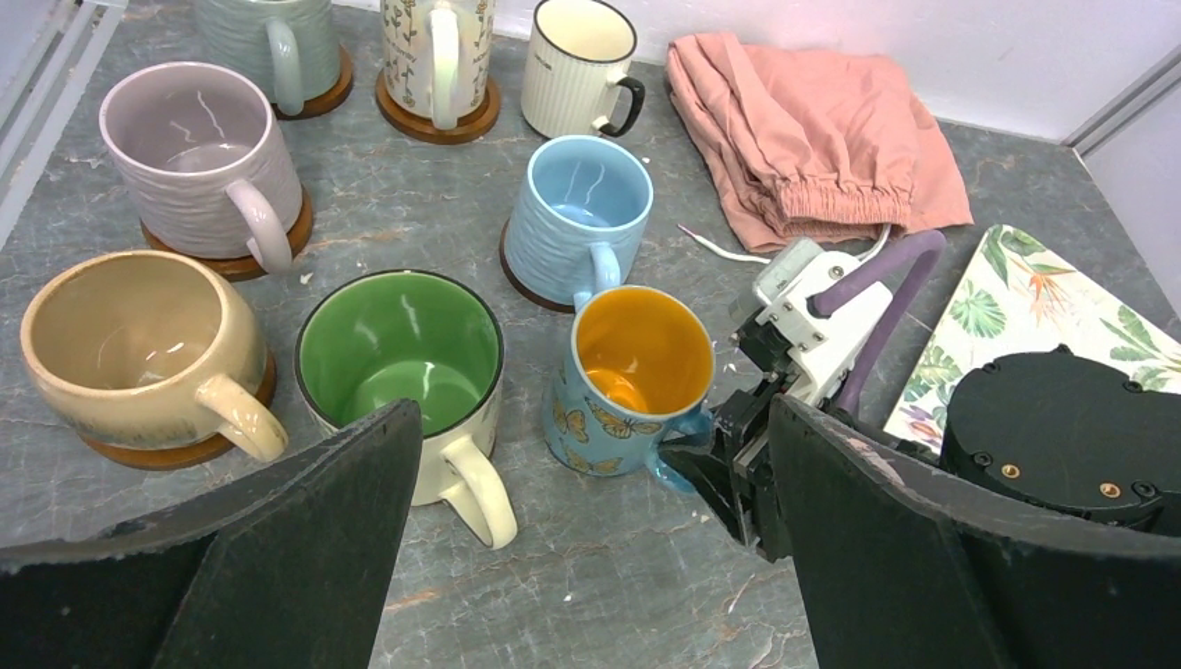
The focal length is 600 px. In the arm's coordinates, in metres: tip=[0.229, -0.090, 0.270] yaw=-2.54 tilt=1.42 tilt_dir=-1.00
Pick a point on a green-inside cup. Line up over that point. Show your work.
Green-inside cup: at (400, 335)
Going straight down, the gripper lands at: (492, 580)
Error right in the picture ≈ -0.073 m
Error up in the picture ≈ 0.132 m
Picture right, in the arm's axes = (cos(yaw), sin(yaw)) = (cos(-2.54), sin(-2.54)) = (-0.824, -0.566)
Picture up, in the arm's axes = (-sin(yaw), cos(yaw)) = (0.566, -0.824)
Move = error right × picture right + error up × picture up = -0.073 × (-0.824, -0.566) + 0.132 × (0.566, -0.824) = (0.135, -0.067) m
New position = tip + move = (0.229, -0.090) + (0.135, -0.067) = (0.364, -0.157) m
Distance to move = √(0.135² + (-0.067)²) = 0.151 m
Lined up to begin with (within 0.02 m)? 0.151 ≥ 0.02, so no
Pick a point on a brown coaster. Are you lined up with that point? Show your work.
Brown coaster: at (174, 459)
Going straight down, the gripper lands at: (492, 580)
Error right in the picture ≈ -0.191 m
Error up in the picture ≈ 0.057 m
Picture right, in the arm's axes = (cos(yaw), sin(yaw)) = (cos(-2.54), sin(-2.54)) = (-0.824, -0.566)
Picture up, in the arm's axes = (-sin(yaw), cos(yaw)) = (0.566, -0.824)
Move = error right × picture right + error up × picture up = -0.191 × (-0.824, -0.566) + 0.057 × (0.566, -0.824) = (0.190, 0.061) m
New position = tip + move = (0.229, -0.090) + (0.190, 0.061) = (0.419, -0.029) m
Distance to move = √(0.190² + 0.061²) = 0.200 m
Lined up (within 0.02 m)? 0.200 ≥ 0.02, so no
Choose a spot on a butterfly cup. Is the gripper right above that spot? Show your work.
Butterfly cup: at (632, 377)
Going straight down, the gripper lands at: (492, 580)
Error right in the picture ≈ 0.088 m
Error up in the picture ≈ 0.141 m
Picture right, in the arm's axes = (cos(yaw), sin(yaw)) = (cos(-2.54), sin(-2.54)) = (-0.824, -0.566)
Picture up, in the arm's axes = (-sin(yaw), cos(yaw)) = (0.566, -0.824)
Move = error right × picture right + error up × picture up = 0.088 × (-0.824, -0.566) + 0.141 × (0.566, -0.824) = (0.007, -0.166) m
New position = tip + move = (0.229, -0.090) + (0.007, -0.166) = (0.236, -0.256) m
Distance to move = √(0.007² + (-0.166)²) = 0.166 m
Lined up (within 0.02 m)? 0.166 ≥ 0.02, so no
